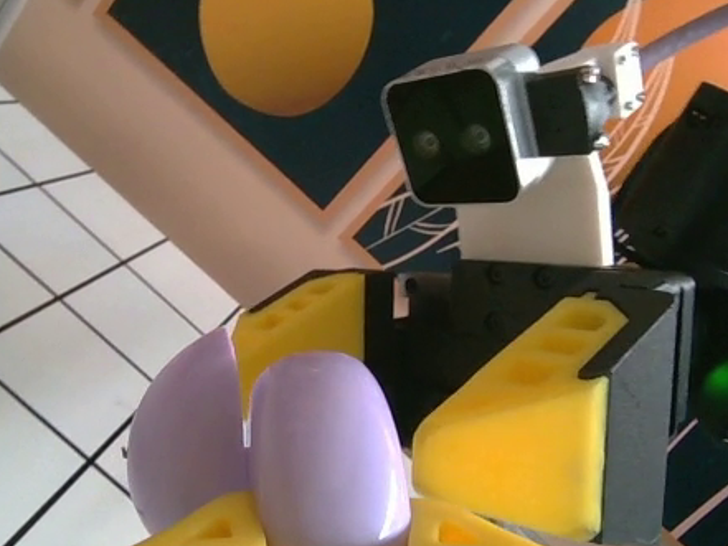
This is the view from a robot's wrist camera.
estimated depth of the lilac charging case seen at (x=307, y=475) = 7.7cm
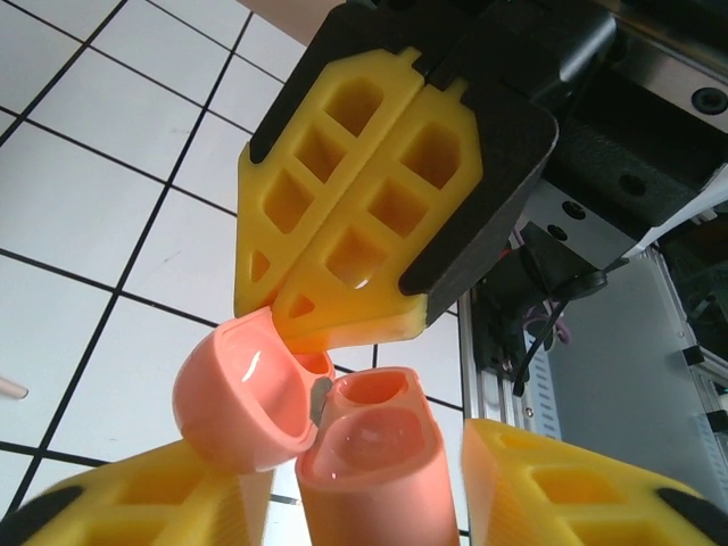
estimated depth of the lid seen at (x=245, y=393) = 6.6cm
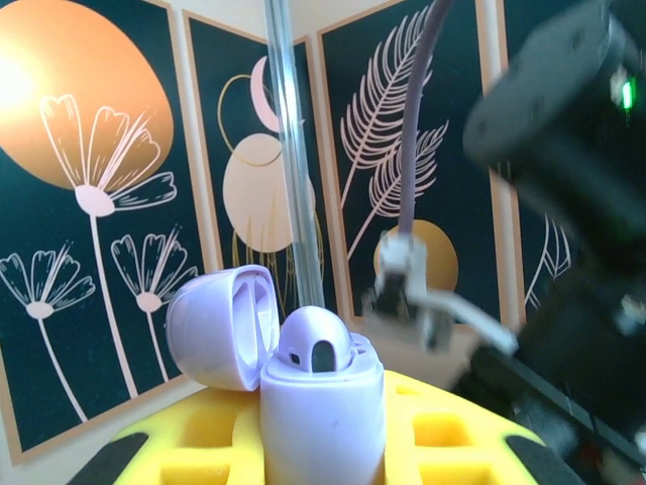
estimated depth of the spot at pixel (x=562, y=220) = 14.7cm
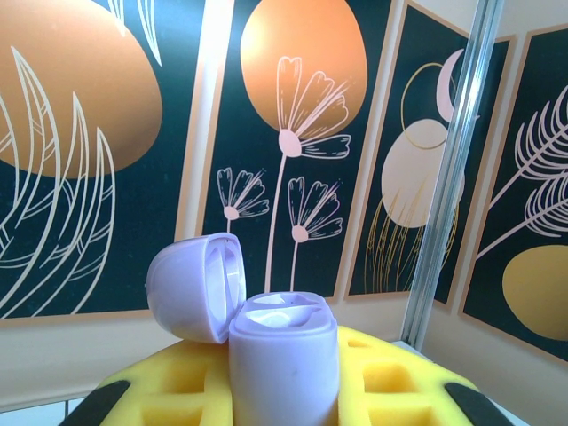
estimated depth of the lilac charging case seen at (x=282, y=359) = 6.0cm
